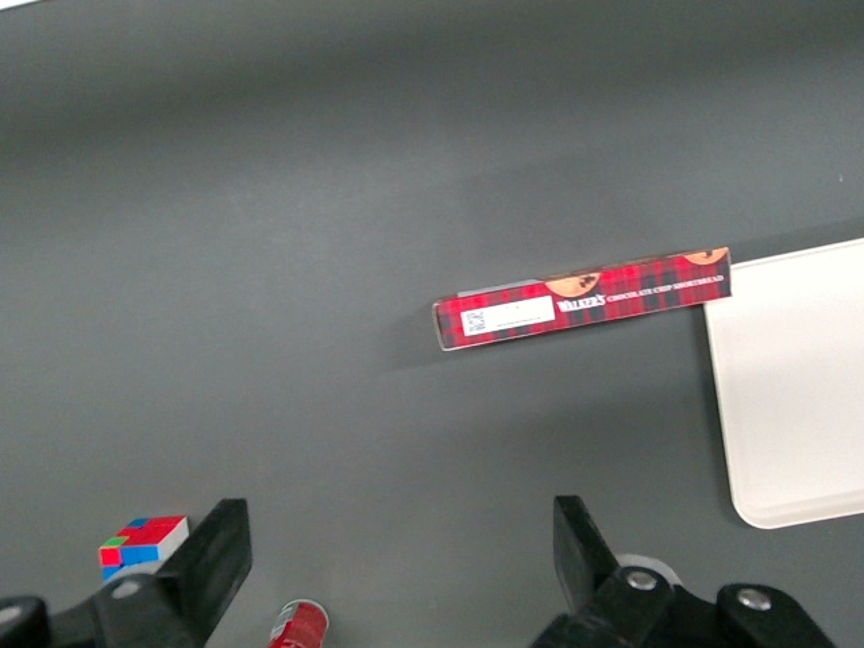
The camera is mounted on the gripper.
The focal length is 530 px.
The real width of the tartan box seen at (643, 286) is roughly 1.7 in.
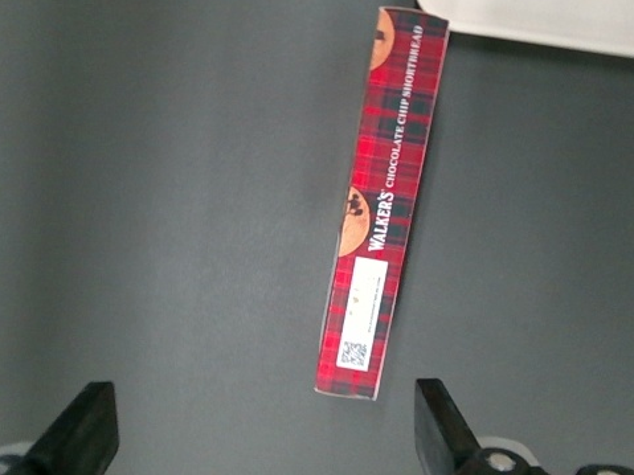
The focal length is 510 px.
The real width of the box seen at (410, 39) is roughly 1.6 in.
